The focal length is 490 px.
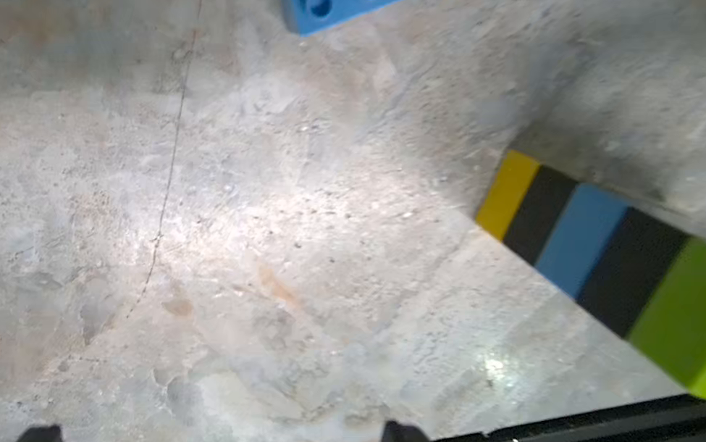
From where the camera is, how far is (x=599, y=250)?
0.184m

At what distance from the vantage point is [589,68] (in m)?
0.215

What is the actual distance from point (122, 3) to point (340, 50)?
8.1cm

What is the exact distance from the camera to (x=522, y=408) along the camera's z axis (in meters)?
0.278

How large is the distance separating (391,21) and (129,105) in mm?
101

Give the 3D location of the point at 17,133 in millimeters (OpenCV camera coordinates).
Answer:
(-123, -29, 153)

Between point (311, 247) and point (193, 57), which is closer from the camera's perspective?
point (193, 57)

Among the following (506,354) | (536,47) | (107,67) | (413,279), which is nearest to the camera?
(107,67)

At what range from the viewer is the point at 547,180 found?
20.1 cm

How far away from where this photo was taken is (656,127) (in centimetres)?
23.5

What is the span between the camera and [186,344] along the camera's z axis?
20.9 cm

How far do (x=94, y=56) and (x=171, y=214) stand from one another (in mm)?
64

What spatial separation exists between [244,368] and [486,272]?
114 mm

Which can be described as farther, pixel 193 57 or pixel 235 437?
pixel 235 437

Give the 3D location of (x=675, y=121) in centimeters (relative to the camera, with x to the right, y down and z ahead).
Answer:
(12.4, -4.0, 23.6)

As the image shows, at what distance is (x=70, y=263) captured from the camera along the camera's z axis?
17.8cm

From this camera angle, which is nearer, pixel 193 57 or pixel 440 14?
pixel 193 57

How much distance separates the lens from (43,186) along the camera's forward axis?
16.4cm

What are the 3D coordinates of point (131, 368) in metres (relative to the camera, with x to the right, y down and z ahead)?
(-0.098, 0.062, 0.205)

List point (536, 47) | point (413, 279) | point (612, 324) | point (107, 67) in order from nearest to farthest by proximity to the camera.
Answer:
point (107, 67) < point (612, 324) < point (536, 47) < point (413, 279)

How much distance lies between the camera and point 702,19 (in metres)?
0.221

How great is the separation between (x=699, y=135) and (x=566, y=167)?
0.180 ft

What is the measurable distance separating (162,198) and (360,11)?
0.318 feet
